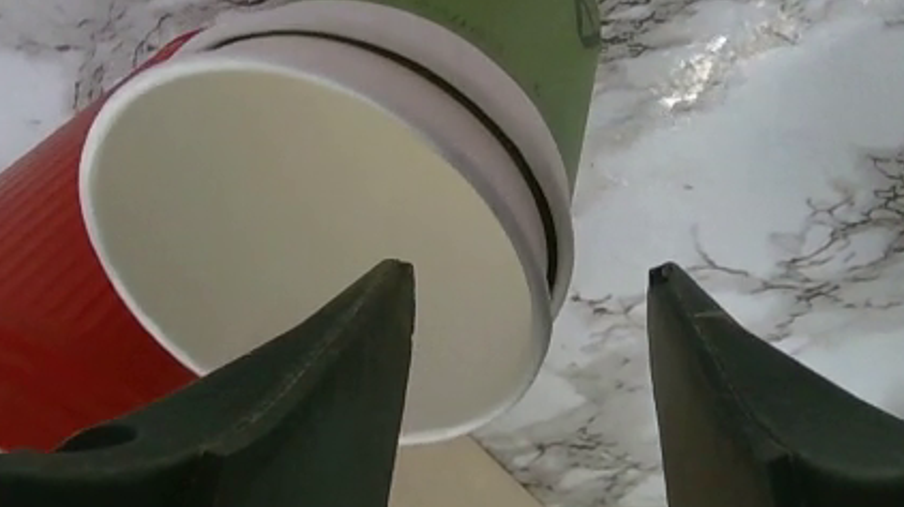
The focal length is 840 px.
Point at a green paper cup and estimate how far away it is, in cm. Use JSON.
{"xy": [395, 114], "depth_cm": 12.8}
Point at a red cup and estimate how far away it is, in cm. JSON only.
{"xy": [9, 343], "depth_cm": 16.5}
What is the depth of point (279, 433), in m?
0.079
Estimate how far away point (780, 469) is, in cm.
6.1
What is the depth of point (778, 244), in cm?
28.0
